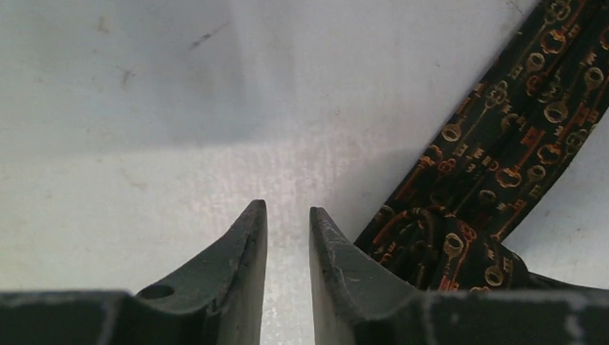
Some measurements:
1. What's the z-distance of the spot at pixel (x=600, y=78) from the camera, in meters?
0.181 meters.
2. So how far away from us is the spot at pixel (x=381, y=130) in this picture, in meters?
0.182 meters.
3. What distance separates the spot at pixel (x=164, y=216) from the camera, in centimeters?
18.0 centimeters.
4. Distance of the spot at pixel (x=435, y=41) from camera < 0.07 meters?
No.
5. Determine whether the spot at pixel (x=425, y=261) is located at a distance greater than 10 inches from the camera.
No.
